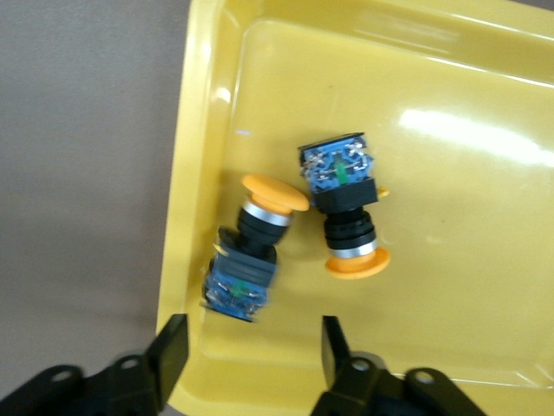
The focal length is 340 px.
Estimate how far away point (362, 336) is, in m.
0.241
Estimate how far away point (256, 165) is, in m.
0.203
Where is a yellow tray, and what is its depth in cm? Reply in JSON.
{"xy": [445, 82], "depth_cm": 20.0}
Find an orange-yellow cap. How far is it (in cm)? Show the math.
Pixel: (273, 195)
Edge pixels: (242, 180), (303, 210)
Size in pixels = sqrt((303 - 242)^2 + (210 - 180)^2) = 68 px
Real size: about 3.7 cm
Distance from the camera = focal length * real size / size in pixels = 340 * 3.7 / 68 = 18.5 cm
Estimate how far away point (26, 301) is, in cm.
21.2
